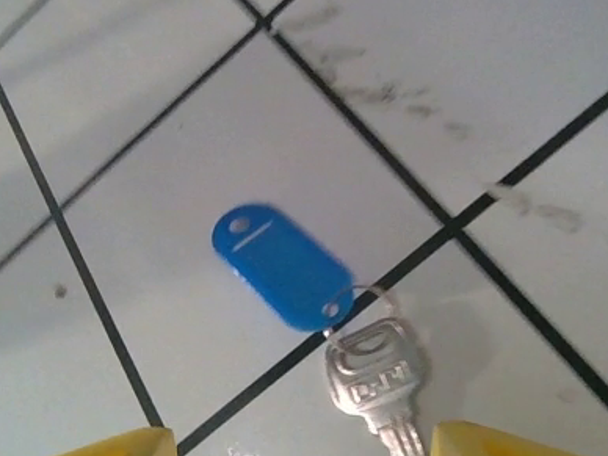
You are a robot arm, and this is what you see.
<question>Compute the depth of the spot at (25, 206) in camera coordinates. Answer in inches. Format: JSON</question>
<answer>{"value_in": 9.0}</answer>
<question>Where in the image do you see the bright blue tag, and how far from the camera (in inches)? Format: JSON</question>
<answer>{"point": [282, 267], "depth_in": 6.8}</answer>
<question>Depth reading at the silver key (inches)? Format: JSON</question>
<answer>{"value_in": 6.0}</answer>
